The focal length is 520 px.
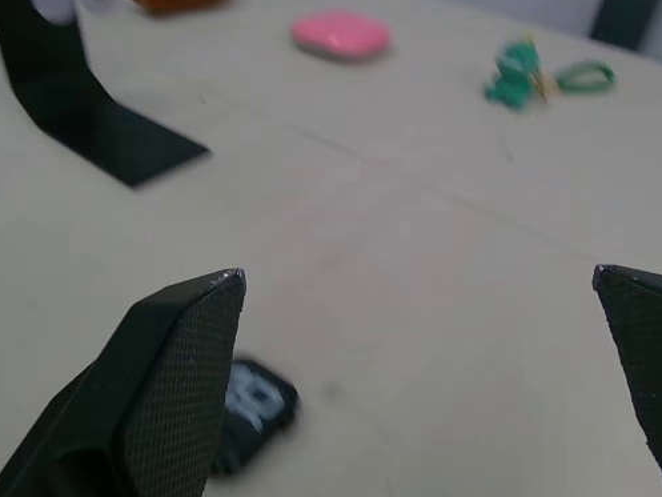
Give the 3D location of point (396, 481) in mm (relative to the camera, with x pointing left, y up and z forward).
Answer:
(-21, -75, 169)

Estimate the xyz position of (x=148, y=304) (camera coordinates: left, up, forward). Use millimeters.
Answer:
(26, -8, 78)

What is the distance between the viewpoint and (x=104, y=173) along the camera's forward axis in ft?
1.003

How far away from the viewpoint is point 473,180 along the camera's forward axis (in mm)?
322

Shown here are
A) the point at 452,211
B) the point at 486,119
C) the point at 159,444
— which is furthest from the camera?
the point at 486,119

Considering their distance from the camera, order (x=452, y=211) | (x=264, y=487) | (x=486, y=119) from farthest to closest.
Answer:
(x=486, y=119) > (x=452, y=211) > (x=264, y=487)

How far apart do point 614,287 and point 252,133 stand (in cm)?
28.6

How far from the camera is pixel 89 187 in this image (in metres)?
0.295

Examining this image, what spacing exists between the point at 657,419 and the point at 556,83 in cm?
42.1

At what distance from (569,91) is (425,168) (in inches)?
7.77

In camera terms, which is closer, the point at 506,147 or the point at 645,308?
the point at 645,308

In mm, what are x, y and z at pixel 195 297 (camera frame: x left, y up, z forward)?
(21, -8, 82)

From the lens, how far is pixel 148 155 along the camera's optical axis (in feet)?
1.036

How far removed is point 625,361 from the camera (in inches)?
3.58

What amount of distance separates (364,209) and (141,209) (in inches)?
4.67

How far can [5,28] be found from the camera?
31.1cm

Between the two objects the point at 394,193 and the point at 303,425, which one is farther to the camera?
the point at 394,193

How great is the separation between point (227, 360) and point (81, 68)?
326mm

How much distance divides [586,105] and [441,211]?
0.216 m

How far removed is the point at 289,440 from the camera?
18.5cm

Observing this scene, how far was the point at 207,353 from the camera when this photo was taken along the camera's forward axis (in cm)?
8.5

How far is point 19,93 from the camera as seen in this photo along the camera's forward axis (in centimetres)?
33.5

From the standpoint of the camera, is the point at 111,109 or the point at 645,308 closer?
the point at 645,308
